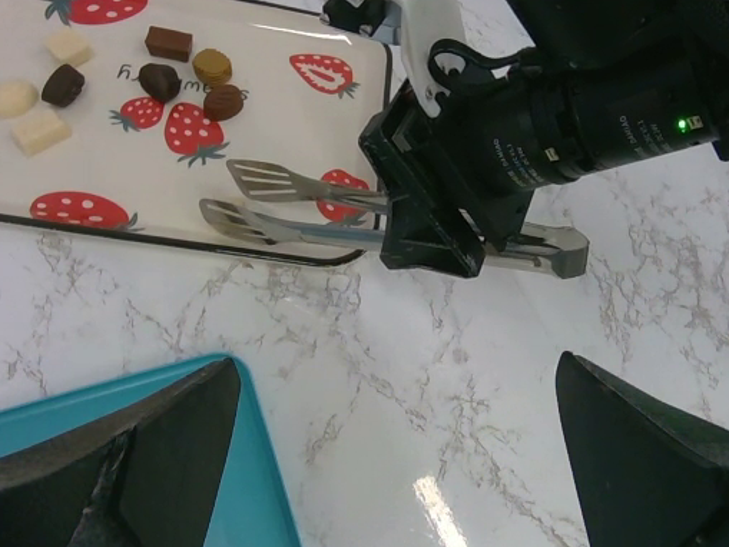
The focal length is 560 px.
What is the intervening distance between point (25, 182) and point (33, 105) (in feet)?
0.23

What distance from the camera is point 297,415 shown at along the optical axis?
38.9 centimetres

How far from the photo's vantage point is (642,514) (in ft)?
0.30

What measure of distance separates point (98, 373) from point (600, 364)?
0.38 meters

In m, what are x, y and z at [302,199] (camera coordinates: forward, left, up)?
(0.437, 0.046, 0.056)

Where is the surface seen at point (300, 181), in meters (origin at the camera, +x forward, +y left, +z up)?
(0.427, 0.047, 0.068)

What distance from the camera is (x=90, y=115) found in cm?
46.8

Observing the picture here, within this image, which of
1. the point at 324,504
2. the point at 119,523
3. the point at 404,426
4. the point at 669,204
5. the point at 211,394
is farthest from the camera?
the point at 669,204

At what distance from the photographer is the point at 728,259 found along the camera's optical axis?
0.52m

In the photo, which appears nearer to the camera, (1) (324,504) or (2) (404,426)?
(1) (324,504)

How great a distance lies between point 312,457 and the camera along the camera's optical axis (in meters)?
0.38

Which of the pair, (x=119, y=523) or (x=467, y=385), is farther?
(x=467, y=385)

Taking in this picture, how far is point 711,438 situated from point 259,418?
0.33 meters

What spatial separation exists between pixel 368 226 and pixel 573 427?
13.31 inches

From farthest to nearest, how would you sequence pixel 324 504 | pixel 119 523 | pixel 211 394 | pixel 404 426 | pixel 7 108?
pixel 7 108 > pixel 404 426 > pixel 324 504 > pixel 211 394 > pixel 119 523

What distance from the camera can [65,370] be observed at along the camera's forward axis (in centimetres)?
37.9

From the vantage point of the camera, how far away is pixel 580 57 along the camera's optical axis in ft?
0.66

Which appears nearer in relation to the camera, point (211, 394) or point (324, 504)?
point (211, 394)

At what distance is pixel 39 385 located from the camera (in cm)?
37.3

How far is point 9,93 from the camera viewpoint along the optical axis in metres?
0.46

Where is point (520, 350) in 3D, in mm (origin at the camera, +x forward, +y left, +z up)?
(438, -125, -61)

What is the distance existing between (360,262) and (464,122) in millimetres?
200

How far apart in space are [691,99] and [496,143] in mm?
83
